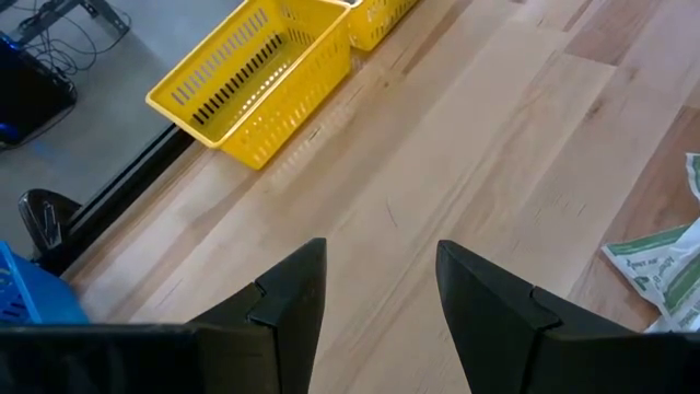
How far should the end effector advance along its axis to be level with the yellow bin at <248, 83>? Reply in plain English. The approach depth from the fingertips to the yellow bin at <248, 83> is about 27 centimeters.
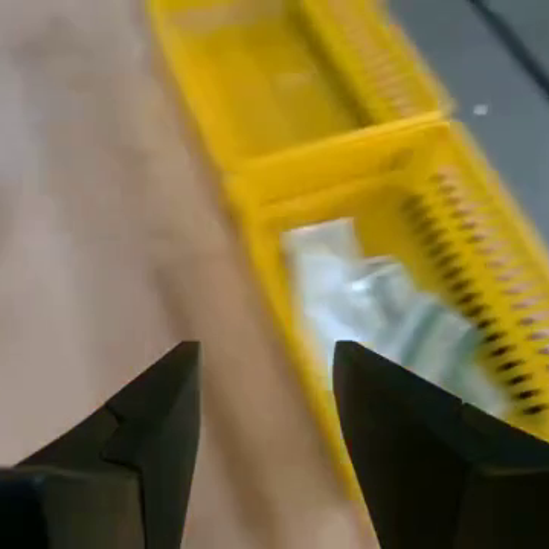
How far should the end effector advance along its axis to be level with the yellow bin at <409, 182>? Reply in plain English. The approach depth from the fingertips to the yellow bin at <409, 182> is about 15 centimeters.
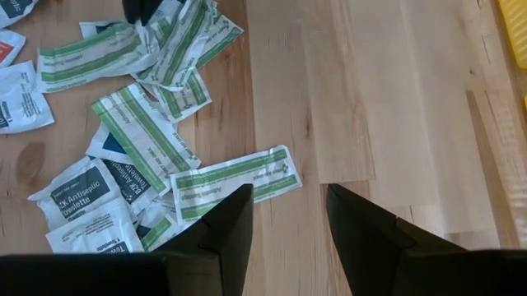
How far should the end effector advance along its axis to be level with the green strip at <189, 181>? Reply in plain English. The approach depth from the fingertips to the green strip at <189, 181> is about 7 centimeters.
